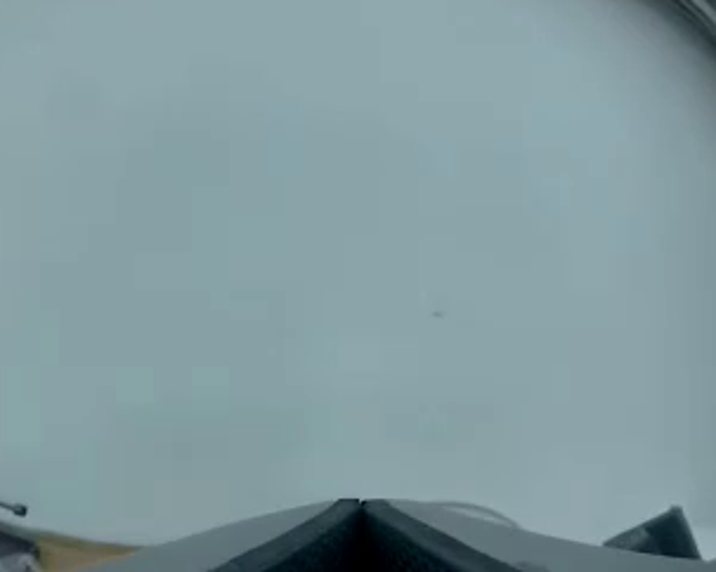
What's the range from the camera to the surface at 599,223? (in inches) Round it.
approximately 29 inches
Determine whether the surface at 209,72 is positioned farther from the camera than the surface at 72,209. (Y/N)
Y
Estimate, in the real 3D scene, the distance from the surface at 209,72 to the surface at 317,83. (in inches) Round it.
approximately 8 inches
